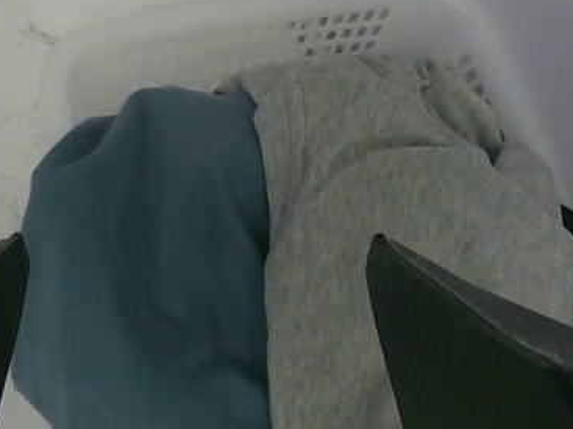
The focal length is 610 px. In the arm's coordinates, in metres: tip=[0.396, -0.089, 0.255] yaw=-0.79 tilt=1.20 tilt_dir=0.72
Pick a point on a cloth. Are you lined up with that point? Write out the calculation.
Cloth: pixel (139, 354)
Where the gripper would land, going straight down: (159, 309)
Error right in the image ~ -0.008 m
Error up in the image ~ -0.020 m
Image right, in the arm's axes = (cos(yaw), sin(yaw)) = (cos(-0.79), sin(-0.79)) = (0.704, -0.710)
Image up, in the arm's axes = (-sin(yaw), cos(yaw)) = (0.710, 0.704)
Move = error right * image right + error up * image up = -0.008 * (0.704, -0.710) + (-0.020) * (0.710, 0.704) = (-0.020, -0.008) m
New position = tip + move = (0.396, -0.089) + (-0.020, -0.008) = (0.376, -0.097) m
Length of the move = sqrt((-0.020)**2 + (-0.008)**2) = 0.022 m
Lined up (within 0.02 m)? 0.022 >= 0.02, so no
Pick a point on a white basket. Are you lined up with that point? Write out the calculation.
White basket: pixel (189, 46)
Where the gripper would land, going straight down: (159, 309)
Error right in the image ~ 0.016 m
Error up in the image ~ 0.144 m
Image right, in the arm's axes = (cos(yaw), sin(yaw)) = (cos(-0.79), sin(-0.79)) = (0.704, -0.710)
Image up, in the arm's axes = (-sin(yaw), cos(yaw)) = (0.710, 0.704)
Move = error right * image right + error up * image up = 0.016 * (0.704, -0.710) + 0.144 * (0.710, 0.704) = (0.114, 0.090) m
New position = tip + move = (0.396, -0.089) + (0.114, 0.090) = (0.510, 0.001) m
Length of the move = sqrt(0.114**2 + 0.090**2) = 0.145 m
Lined up (within 0.02 m)? 0.145 >= 0.02, so no
